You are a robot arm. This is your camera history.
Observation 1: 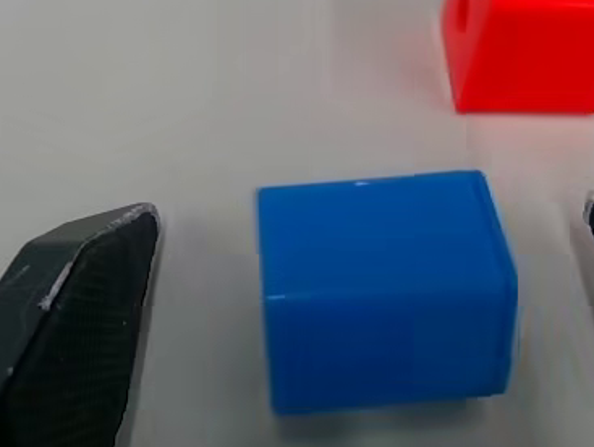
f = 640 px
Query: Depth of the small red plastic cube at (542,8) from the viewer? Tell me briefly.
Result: 10.5 cm or so.
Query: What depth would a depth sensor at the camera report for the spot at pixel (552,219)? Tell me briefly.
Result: I'd say 11.6 cm.
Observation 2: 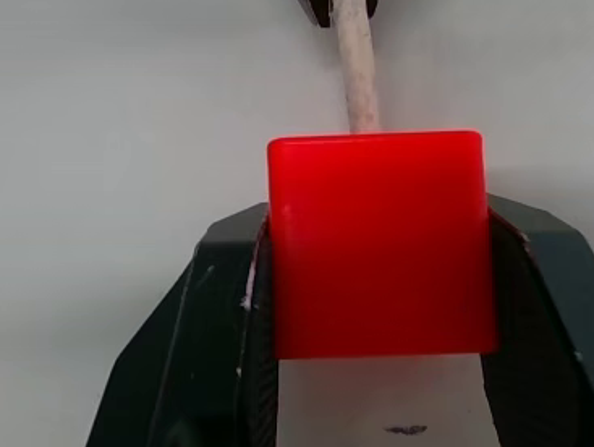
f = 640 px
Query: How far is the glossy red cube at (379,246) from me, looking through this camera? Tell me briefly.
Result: 8.0 cm, roughly.
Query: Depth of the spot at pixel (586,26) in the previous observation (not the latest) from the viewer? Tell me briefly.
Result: The depth is 10.8 cm.
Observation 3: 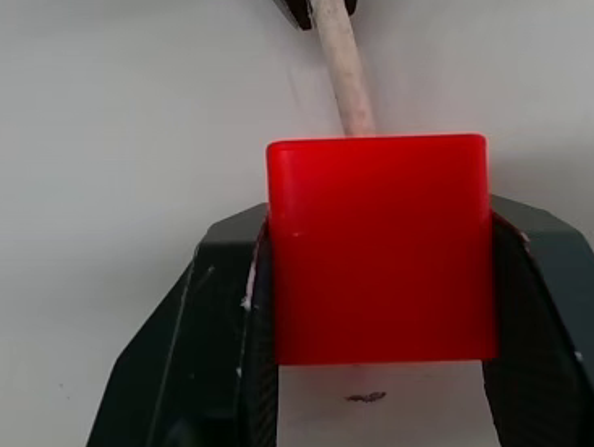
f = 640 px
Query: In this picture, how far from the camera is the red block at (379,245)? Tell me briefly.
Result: Depth: 8.0 cm.
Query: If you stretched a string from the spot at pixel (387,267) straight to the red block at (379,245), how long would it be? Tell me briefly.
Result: Roughly 0.3 cm.
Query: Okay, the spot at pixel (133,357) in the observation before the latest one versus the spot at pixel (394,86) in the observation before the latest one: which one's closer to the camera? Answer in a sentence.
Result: It looks like the spot at pixel (133,357) in the observation before the latest one is nearer.
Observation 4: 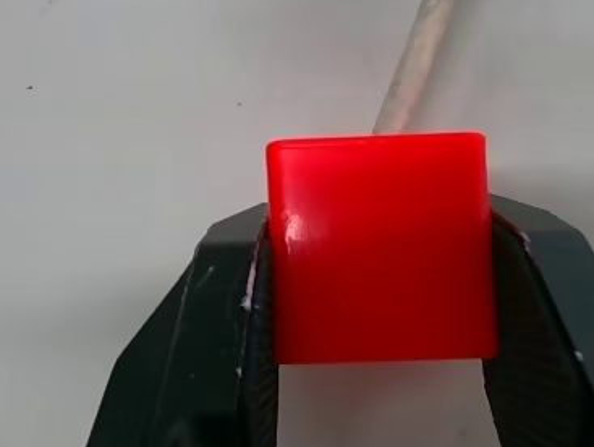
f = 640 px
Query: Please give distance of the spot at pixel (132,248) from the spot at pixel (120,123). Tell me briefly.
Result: About 2.3 cm apart.
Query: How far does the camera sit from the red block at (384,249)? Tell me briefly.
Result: It's 8.2 cm away.
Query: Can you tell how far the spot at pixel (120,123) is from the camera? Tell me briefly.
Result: About 11.4 cm.
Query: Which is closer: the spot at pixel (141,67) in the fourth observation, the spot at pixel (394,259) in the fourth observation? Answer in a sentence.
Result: The spot at pixel (394,259) in the fourth observation is closest.
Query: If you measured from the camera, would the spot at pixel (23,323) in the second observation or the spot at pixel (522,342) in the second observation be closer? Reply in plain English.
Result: The spot at pixel (522,342) in the second observation, by the look of it.
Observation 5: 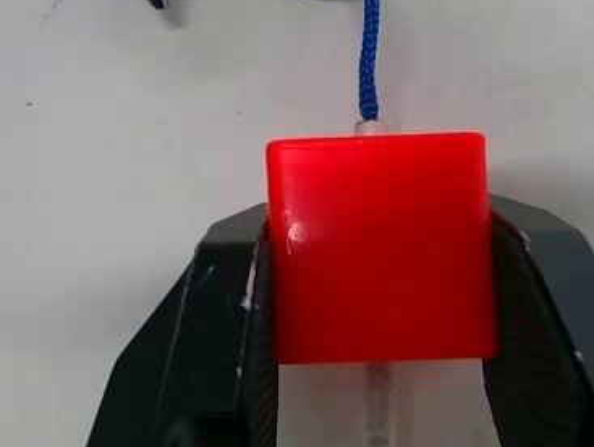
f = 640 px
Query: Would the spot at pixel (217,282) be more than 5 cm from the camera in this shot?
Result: yes
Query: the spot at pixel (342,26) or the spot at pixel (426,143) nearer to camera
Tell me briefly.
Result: The spot at pixel (426,143) is in front.
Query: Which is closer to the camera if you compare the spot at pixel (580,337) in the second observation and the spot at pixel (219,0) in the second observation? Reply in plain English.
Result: Should be the spot at pixel (580,337) in the second observation.
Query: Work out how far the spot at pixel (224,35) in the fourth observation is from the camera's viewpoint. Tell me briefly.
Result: That's 11.5 cm.
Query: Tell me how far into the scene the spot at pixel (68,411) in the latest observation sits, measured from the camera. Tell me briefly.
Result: Looks like 10.8 cm.
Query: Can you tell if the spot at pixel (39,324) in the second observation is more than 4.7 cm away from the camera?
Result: yes
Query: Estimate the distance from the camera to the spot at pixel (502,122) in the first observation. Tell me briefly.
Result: Depth: 12.7 cm.
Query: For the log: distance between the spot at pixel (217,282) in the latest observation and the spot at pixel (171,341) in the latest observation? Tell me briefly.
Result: It's about 0.9 cm.
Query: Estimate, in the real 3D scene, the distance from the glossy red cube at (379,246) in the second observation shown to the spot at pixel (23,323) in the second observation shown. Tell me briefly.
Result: Roughly 6.1 cm in a straight line.
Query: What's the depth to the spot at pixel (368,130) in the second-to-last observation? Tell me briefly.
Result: Close to 10.9 cm.
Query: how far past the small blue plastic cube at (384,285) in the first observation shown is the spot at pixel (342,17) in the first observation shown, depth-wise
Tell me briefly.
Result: That's about 6.5 cm.
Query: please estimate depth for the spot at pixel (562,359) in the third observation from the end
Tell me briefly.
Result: Approximately 6.2 cm.
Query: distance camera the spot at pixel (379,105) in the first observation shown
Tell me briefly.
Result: Approximately 13.0 cm.
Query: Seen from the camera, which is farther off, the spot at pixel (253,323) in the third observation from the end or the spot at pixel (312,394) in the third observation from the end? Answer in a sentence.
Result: It's the spot at pixel (312,394) in the third observation from the end.
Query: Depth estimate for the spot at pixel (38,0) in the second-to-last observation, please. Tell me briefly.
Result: It's 12.0 cm away.
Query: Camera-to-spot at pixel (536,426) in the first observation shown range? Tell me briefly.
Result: It's about 9.6 cm away.
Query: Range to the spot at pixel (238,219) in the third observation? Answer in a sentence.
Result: The camera is 8.7 cm from the spot at pixel (238,219) in the third observation.
